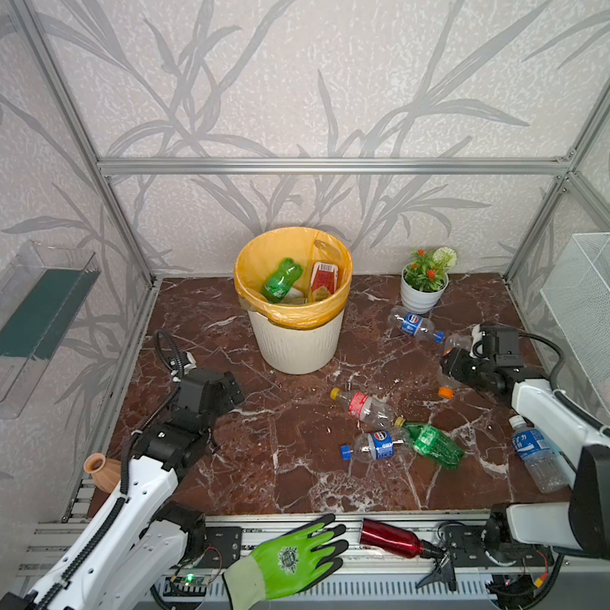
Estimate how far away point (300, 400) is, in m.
0.96
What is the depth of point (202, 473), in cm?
84.6
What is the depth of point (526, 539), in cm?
61.1
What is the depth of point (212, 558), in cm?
73.4
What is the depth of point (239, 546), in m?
0.75
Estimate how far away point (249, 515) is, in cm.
79.4
